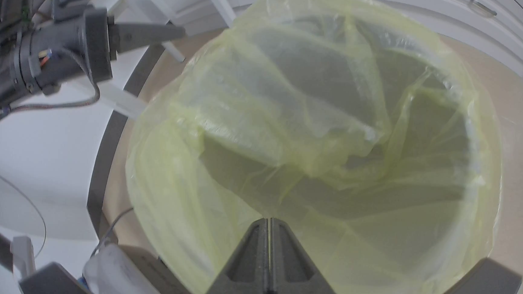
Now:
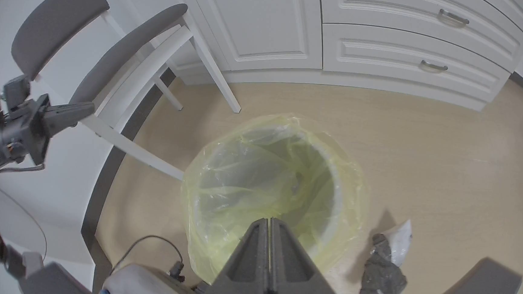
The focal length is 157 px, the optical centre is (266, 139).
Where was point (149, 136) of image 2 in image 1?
[150, 95]
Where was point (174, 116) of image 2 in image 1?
[176, 69]
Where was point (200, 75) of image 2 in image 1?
[203, 19]
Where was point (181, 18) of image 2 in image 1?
out of view
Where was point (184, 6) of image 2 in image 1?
out of view
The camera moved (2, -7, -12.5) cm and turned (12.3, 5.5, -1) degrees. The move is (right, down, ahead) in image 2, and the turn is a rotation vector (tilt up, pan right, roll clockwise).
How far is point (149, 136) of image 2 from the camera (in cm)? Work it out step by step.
Match in image 1: (150, 95)
Lens distortion: too large to triangulate
Depth by eye: about 74.4 cm
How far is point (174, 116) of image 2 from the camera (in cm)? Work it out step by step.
Match in image 1: (176, 69)
Lens distortion: too large to triangulate
Depth by eye: about 76.6 cm
